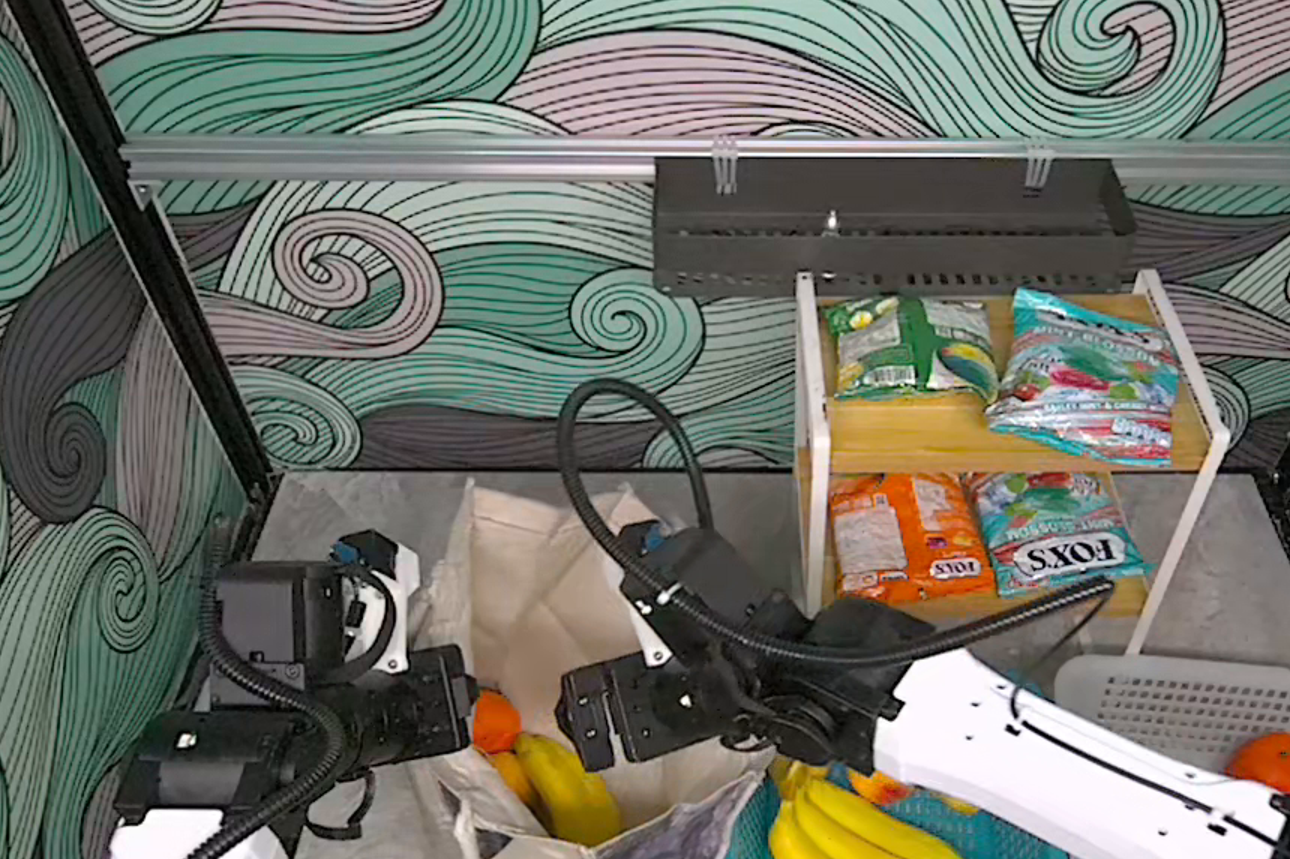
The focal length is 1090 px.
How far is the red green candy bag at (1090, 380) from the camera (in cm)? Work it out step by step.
True span: about 11.6 cm
Edge pixels: (1010, 363), (1171, 398)
Apparent span = sqrt((1171 - 1010)^2 + (398 - 363)^2) = 165 px
Depth = focal length * true span / apparent span = 1090 * 11.6 / 165 = 76.6 cm
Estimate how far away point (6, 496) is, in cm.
85.5
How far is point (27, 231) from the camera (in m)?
0.880
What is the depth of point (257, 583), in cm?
56.4
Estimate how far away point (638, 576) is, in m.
0.575
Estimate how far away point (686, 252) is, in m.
0.901
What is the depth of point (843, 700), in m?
0.532
